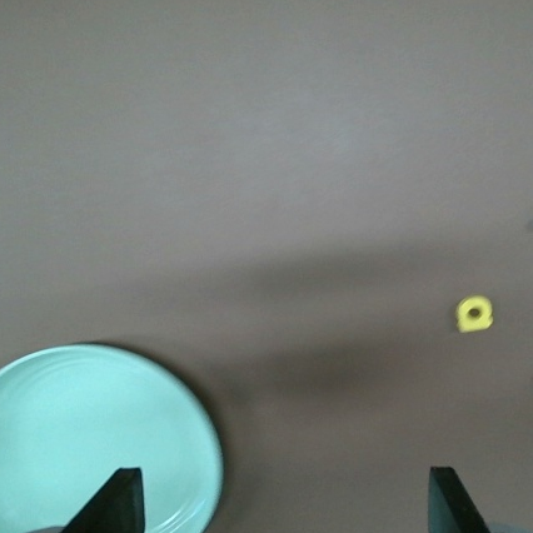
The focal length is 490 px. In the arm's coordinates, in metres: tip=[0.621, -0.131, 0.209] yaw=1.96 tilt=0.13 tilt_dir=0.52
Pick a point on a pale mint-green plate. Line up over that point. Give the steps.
Pale mint-green plate: pixel (70, 414)
Spot straight below the gripper: (299, 313)
Gap right in the image ≈ -0.184 m
Gap up in the image ≈ -0.076 m
Image right, in the arm's axes = (cos(yaw), sin(yaw)) = (cos(1.96), sin(1.96)) = (-0.379, 0.925)
Image up, in the arm's axes = (-sin(yaw), cos(yaw)) = (-0.925, -0.379)
Move = gap right × image right + gap up × image up = -0.184 × (-0.379, 0.925) + (-0.076) × (-0.925, -0.379) = (0.140, -0.141) m
Target = tip + move = (0.621, -0.131) + (0.140, -0.141) = (0.761, -0.272) m
Distance to move = √(0.140² + (-0.141)²) = 0.199 m
Lined up before moving (within 0.02 m)? 0.199 ≥ 0.02, so no
